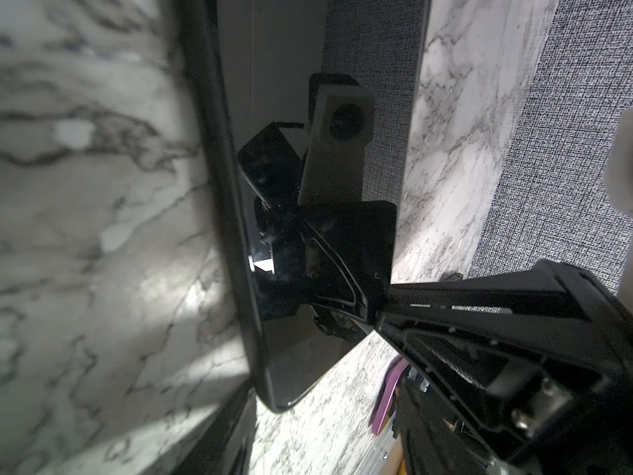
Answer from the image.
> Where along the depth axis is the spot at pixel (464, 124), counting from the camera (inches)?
8 in
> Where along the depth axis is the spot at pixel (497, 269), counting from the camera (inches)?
24 in
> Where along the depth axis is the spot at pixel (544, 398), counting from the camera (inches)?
4 in
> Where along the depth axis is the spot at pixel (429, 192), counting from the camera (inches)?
8 in
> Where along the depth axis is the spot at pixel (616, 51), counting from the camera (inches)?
17 in
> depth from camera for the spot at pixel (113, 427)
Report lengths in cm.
6 cm
